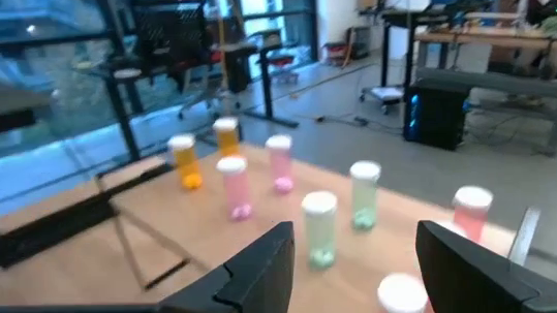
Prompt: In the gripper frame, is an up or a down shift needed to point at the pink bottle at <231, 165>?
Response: You'd move down.

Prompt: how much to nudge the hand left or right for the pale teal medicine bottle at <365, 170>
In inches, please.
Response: Looks like 0.8 in right.

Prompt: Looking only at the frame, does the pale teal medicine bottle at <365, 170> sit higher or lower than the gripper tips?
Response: The pale teal medicine bottle at <365, 170> is higher in the frame.

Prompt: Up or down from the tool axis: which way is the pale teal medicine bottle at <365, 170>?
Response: Move down.

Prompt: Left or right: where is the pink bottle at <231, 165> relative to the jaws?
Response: Looks like left.

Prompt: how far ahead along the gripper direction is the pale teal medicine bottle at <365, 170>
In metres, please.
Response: It's 0.189 m.

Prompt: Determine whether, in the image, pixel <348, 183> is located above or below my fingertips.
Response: Pixel <348, 183> appears above the fingertips in the image.

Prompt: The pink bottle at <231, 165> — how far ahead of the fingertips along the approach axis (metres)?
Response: 0.205 m forward.

